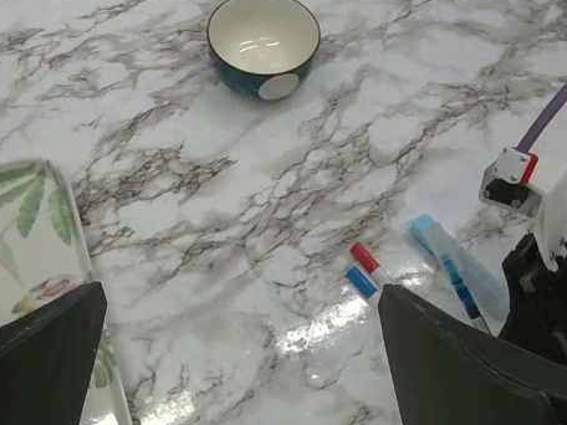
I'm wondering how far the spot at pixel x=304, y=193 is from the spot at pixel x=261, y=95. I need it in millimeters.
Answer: Looks like 107 millimeters.
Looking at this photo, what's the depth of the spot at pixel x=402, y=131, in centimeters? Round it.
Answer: Looks like 53 centimeters.
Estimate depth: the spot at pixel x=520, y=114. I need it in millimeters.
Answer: Close to 556 millimeters.
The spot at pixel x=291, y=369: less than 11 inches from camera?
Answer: No.
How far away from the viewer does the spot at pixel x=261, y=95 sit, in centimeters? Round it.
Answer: Around 49 centimeters.
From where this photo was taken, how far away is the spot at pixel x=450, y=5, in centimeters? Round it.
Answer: 63 centimeters.
